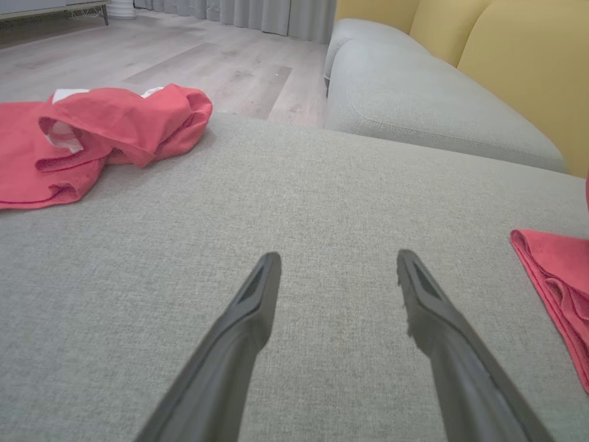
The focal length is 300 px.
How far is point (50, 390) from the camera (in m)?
0.14
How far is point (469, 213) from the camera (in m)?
0.30
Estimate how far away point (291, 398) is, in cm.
15.6
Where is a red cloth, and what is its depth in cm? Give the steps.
Pixel: (11, 172)
Opposite edges: (66, 97), (84, 194)
Span in the image = √((84 − 66)² + (194 − 97)²) = 99 px
Physical span ≈ 7.7 cm
Depth = focal length × physical span ÷ span in the image = 300 × 7.7 ÷ 99 = 23.3 cm
